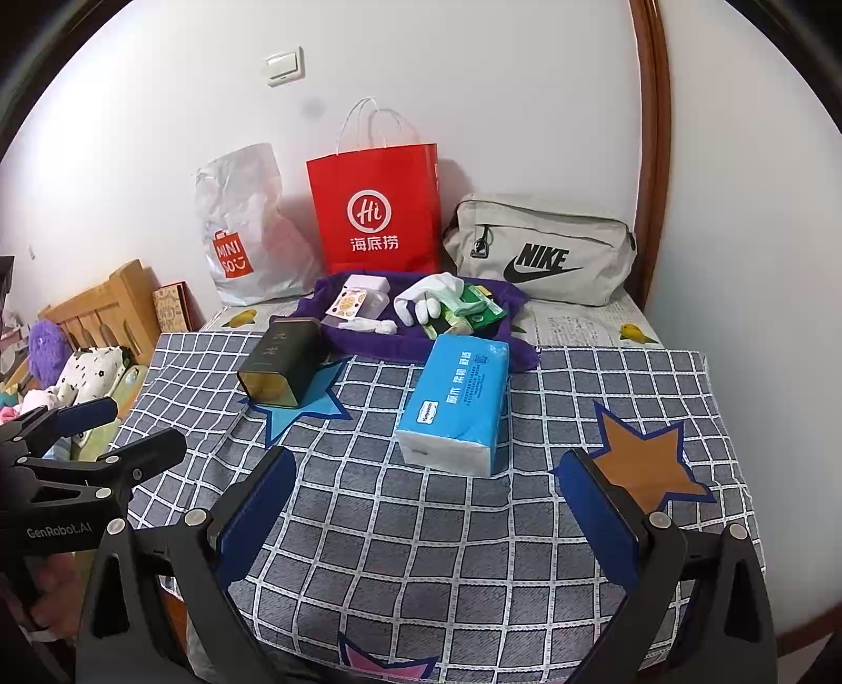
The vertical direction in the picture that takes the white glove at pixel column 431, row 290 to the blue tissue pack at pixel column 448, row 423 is down.
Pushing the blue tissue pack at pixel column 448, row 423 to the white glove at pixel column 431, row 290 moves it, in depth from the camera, farther
